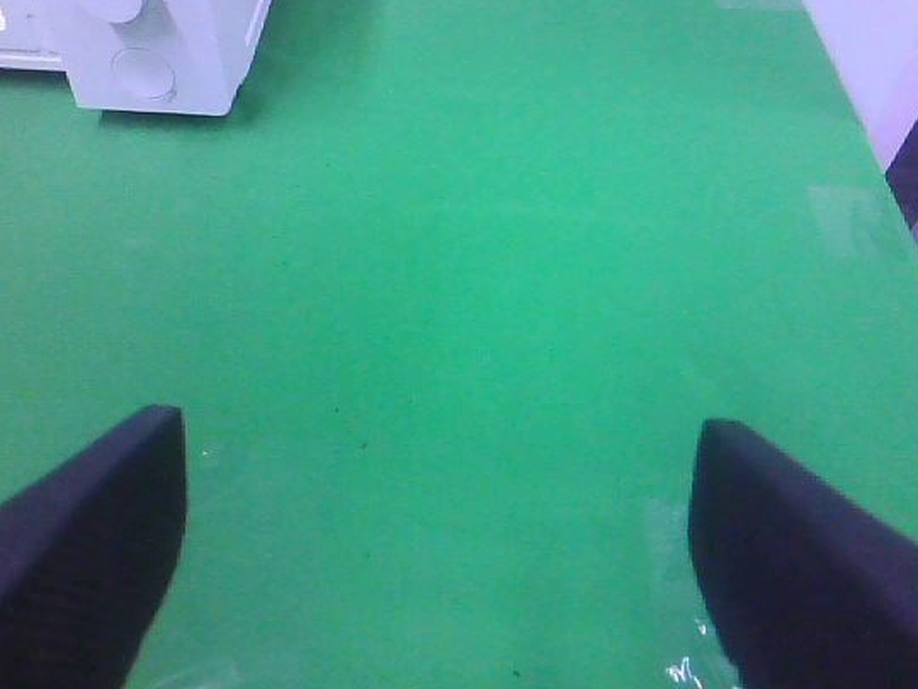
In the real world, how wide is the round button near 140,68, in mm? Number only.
34
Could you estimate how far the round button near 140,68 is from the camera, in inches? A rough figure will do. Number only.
19
